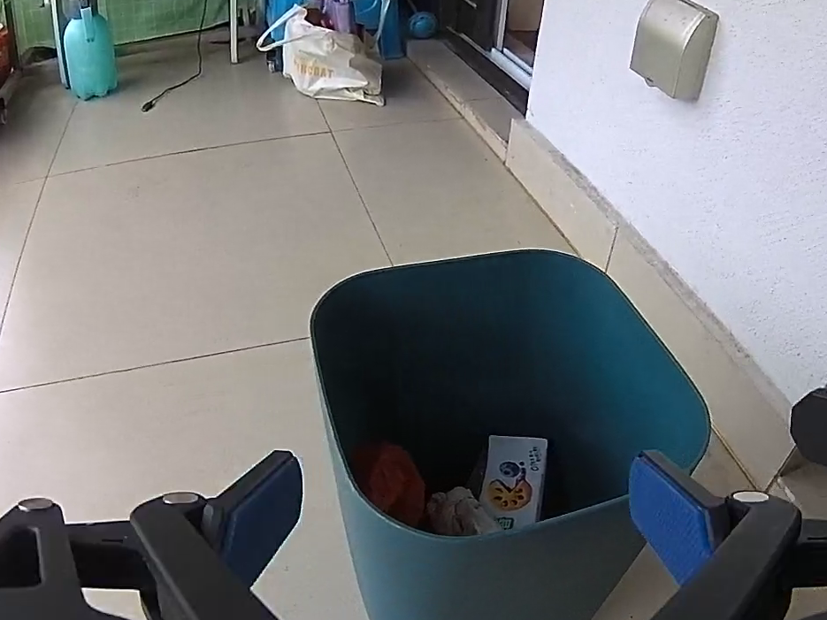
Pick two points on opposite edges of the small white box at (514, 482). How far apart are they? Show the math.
Actual size ≈ 5.1 cm
Endpoints: (483, 478), (543, 487)
Size in the image = √((543 - 483)² + (487 - 478)²) = 61 px
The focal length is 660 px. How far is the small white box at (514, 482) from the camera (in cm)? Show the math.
Depth = focal length · actual size / size in the image = 660 · 5.1 / 61 = 55.2 cm
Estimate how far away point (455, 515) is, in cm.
49.0
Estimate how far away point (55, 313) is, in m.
0.802
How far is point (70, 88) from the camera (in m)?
1.406
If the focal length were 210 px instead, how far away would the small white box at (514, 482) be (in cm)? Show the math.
Depth = focal length · actual size / size in the image = 210 · 5.1 / 61 = 17.6 cm
